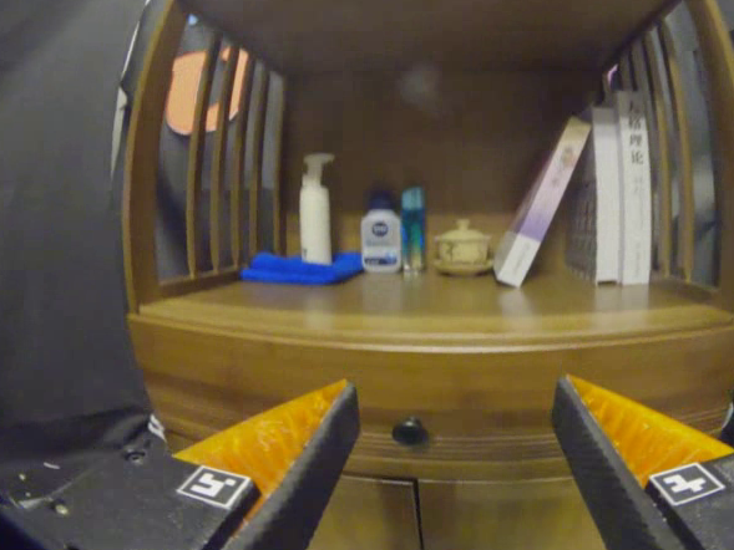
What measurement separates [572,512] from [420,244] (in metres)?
0.469

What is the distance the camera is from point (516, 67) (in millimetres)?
540

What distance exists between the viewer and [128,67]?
1.043 m

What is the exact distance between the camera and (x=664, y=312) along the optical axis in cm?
27.8

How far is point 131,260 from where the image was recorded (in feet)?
1.155

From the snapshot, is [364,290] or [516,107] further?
[516,107]

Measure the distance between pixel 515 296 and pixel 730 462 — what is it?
1.164 ft

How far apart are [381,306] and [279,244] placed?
0.339 metres

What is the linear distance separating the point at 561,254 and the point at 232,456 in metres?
0.600

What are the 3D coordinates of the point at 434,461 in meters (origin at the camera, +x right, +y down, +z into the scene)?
(0.045, 0.171, 0.291)

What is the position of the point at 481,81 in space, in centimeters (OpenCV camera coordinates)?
(17.5, -36.2, 57.4)

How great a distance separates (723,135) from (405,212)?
0.446m

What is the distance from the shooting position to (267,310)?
1.252ft

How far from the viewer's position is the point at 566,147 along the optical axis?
420 mm

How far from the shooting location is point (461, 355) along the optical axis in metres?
0.273

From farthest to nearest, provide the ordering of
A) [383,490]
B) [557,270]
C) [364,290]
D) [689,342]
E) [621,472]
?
[557,270], [364,290], [383,490], [689,342], [621,472]

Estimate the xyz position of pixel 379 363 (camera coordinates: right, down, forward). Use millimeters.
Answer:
(7, 74, 288)

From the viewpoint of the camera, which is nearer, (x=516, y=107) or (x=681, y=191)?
(x=681, y=191)

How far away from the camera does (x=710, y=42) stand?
0.206m

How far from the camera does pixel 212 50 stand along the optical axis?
0.416 meters

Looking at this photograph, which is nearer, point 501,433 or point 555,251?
point 501,433

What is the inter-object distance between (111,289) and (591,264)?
1.239 metres

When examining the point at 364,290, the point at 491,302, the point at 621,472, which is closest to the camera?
the point at 621,472
